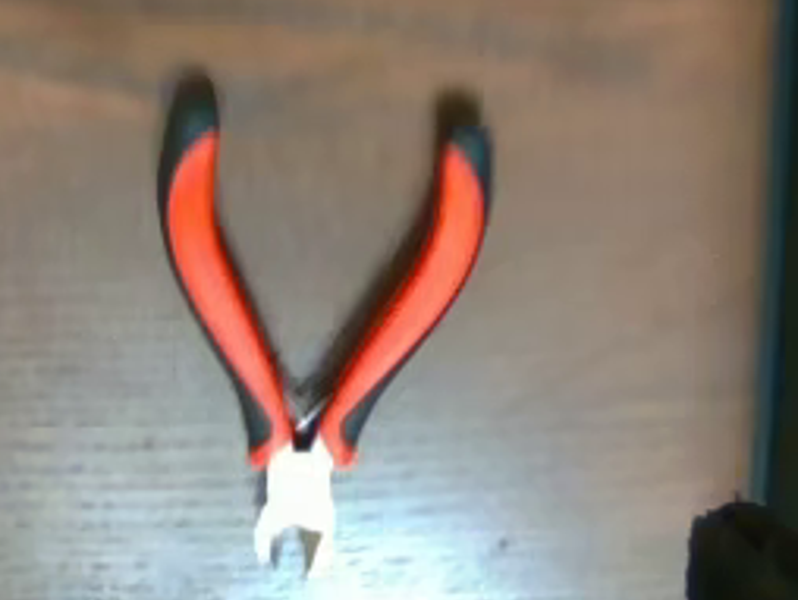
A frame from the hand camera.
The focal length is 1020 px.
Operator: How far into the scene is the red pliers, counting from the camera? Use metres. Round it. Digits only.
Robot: 0.23
